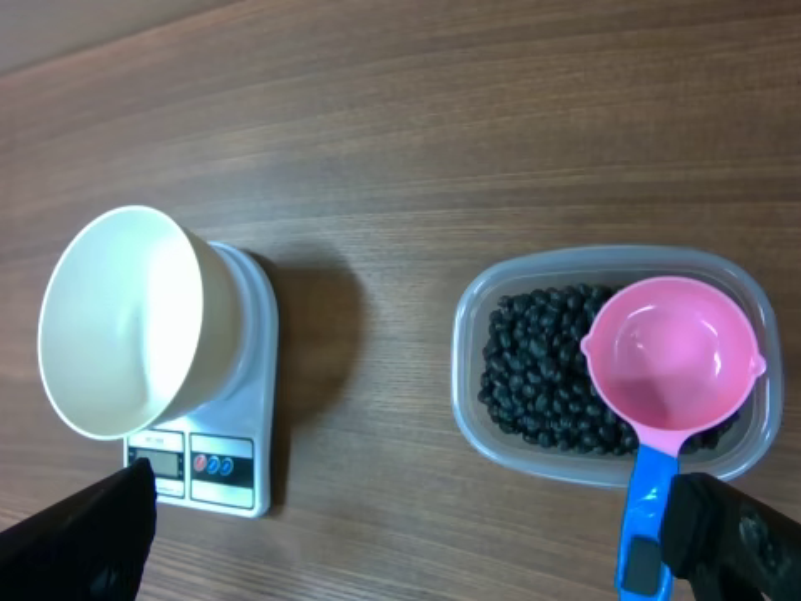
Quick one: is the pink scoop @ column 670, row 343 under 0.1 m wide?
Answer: yes
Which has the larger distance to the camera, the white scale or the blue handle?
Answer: It's the white scale.
